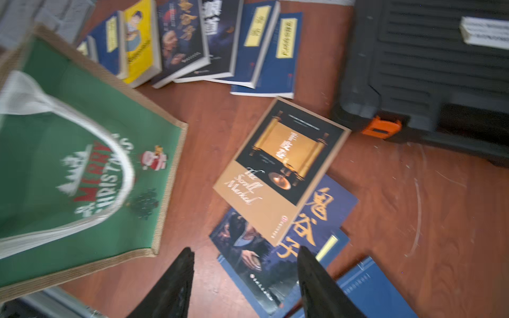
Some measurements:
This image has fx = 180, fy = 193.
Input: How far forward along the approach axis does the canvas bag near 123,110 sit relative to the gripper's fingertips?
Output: ~196 millimeters
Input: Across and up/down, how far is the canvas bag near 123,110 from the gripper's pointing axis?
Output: left 184 millimeters and up 30 millimeters
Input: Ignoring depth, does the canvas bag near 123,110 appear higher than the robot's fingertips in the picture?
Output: yes
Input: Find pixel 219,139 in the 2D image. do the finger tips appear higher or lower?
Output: lower
